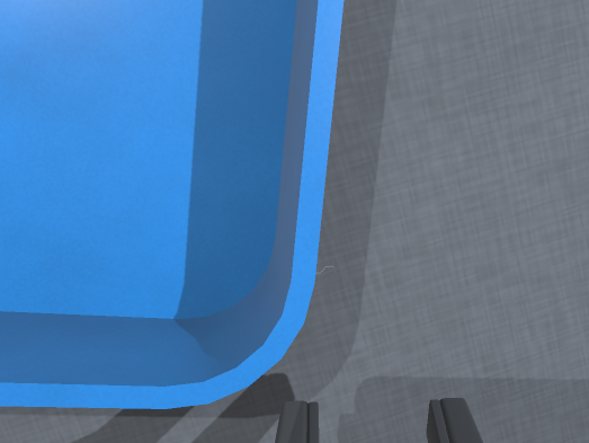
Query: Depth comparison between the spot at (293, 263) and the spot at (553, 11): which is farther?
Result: The spot at (553, 11).
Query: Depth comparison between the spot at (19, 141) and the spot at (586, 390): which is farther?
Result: The spot at (586, 390).
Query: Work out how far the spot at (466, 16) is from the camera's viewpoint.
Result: 0.149 meters.
